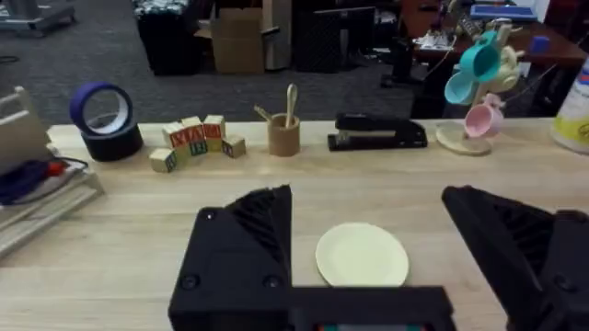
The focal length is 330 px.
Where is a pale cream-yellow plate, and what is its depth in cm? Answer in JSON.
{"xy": [361, 256], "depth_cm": 43.1}
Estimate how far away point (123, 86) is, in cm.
307.4
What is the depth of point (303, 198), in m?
0.524
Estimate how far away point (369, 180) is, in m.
0.555
